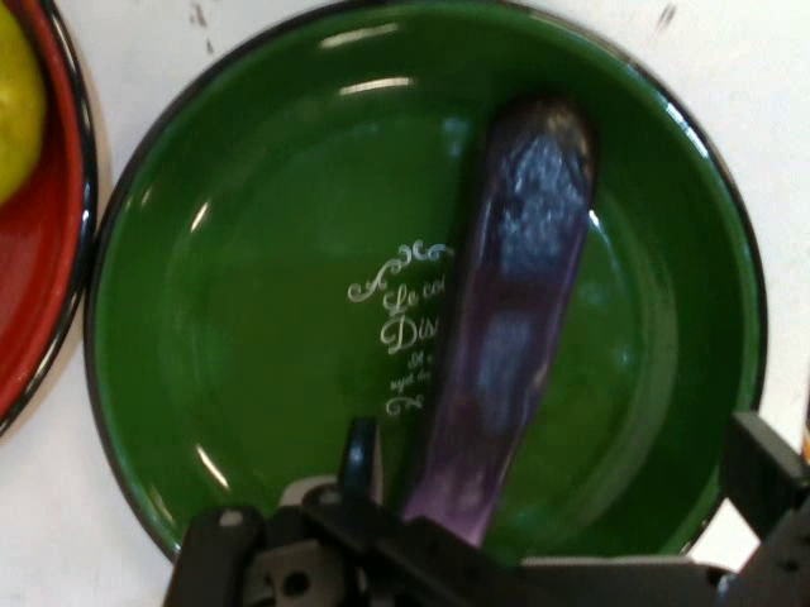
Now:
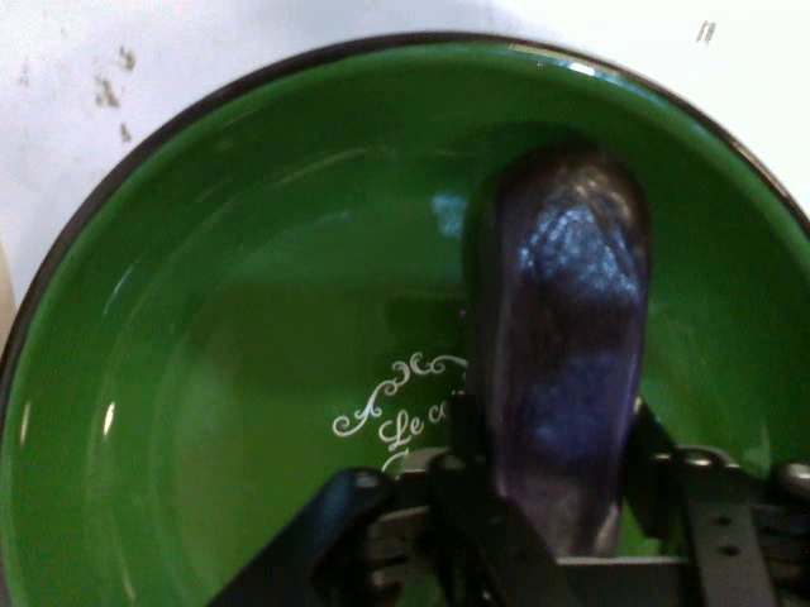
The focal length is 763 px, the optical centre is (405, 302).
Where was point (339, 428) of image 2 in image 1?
[353, 294]
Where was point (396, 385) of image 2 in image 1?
[400, 265]
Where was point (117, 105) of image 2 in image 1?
[205, 25]
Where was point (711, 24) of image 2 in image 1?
[673, 7]
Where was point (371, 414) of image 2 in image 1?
[378, 285]
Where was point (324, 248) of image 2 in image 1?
[355, 153]
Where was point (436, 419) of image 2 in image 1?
[428, 294]
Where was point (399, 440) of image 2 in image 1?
[398, 309]
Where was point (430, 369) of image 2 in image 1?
[428, 256]
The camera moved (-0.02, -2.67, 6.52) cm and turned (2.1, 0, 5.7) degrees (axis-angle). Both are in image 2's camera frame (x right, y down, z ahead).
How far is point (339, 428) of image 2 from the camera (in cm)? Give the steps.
Same point in image 1: (353, 294)
Lens distortion: small
Corrected for the turn = (353, 294) rotated by (-2.1, 0, -5.7) degrees = (354, 327)
Shift in y = 327 − 428 = -101 px
Pixels from centre = 327 − 302 = 25 px
Depth = (focal length × move down − pixels from centre × move ahead) / shift = (763 × (-2.67) − 25 × 6.52) / (-101) = (-2037.21 − 163) / (-101) = -2200.21 / (-101) = 21.8 cm
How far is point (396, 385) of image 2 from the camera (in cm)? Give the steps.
Same point in image 1: (400, 265)
Lens distortion: small
Corrected for the turn = (400, 265) rotated by (-2.1, 0, -5.7) degrees = (398, 294)
Shift in y = 294 − 385 = -91 px
Pixels from centre = 294 − 302 = -8 px
Depth = (focal length × move down − pixels from centre × move ahead) / shift = (763 × (-2.67) − (-8) × 6.52) / (-91) = (-2037.21 − (-52.16)) / (-91) = -1985.05 / (-91) = 21.8 cm
